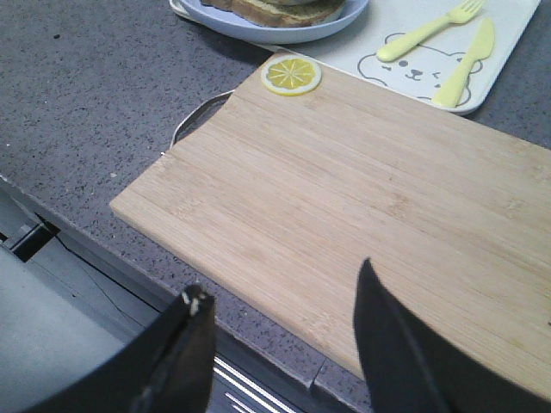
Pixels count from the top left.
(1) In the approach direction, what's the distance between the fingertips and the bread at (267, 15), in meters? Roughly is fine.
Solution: 0.38 meters
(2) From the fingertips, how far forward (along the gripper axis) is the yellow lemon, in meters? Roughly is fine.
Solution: 0.33 meters
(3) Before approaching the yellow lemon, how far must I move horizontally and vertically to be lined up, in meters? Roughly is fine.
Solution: 0.01 meters right, 0.04 meters up
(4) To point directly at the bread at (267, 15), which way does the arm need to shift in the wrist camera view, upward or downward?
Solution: up
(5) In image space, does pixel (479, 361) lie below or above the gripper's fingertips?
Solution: below
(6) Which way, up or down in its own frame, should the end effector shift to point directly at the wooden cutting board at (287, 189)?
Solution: down
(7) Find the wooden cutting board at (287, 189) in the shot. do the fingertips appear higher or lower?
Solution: lower
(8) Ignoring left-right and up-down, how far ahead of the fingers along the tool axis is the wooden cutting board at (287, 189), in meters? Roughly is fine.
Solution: 0.22 meters
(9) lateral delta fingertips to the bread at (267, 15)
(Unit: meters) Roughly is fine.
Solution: 0.01 meters left
